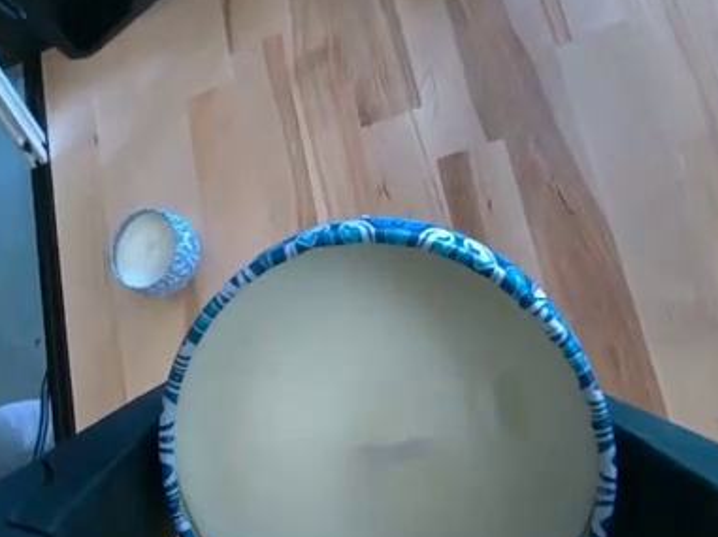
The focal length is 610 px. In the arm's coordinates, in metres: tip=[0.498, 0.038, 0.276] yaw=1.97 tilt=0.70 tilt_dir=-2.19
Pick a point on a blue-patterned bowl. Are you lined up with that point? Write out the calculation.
Blue-patterned bowl: pixel (389, 426)
Spot straight below the gripper: (383, 403)
Gap right in the image ≈ 0.007 m
Gap up in the image ≈ -0.005 m
Image right, in the arm's axes = (cos(yaw), sin(yaw)) = (cos(1.97), sin(1.97)) = (-0.389, 0.921)
Image up, in the arm's axes = (-sin(yaw), cos(yaw)) = (-0.921, -0.389)
Move = gap right × image right + gap up × image up = 0.007 × (-0.389, 0.921) + (-0.005) × (-0.921, -0.389) = (0.002, 0.008) m
Goal = tip + move = (0.498, 0.038) + (0.002, 0.008) = (0.500, 0.046) m
Length of the move = √(0.002² + 0.008²) = 0.008 m
Lined up (within 0.02 m)? 0.008 < 0.02, so yes
